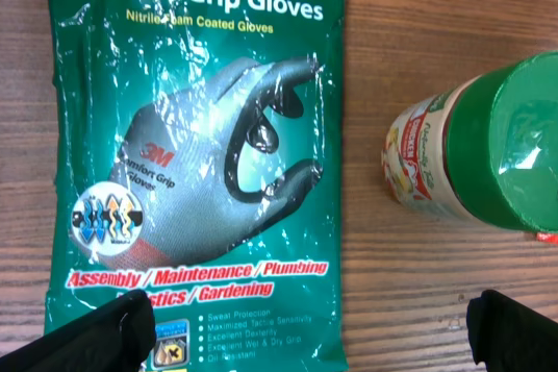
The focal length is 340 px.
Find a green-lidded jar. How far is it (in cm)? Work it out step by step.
Position in the image: (508, 150)
Edges: (482, 75), (539, 230)
Size in pixels = √((539 - 482)² + (230 - 75)²) = 165 px
True size ≈ 6.0 cm
Depth = focal length × true size / size in pixels = 340 × 6.0 / 165 = 12.4 cm
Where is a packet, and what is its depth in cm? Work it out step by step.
Position in the image: (198, 81)
Edges: (56, 187), (339, 187)
Size in pixels = 339 - 56 = 283 px
True size ≈ 12.9 cm
Depth = focal length × true size / size in pixels = 340 × 12.9 / 283 = 15.5 cm
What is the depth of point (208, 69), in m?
0.15
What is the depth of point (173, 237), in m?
0.15
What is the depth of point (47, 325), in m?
0.15
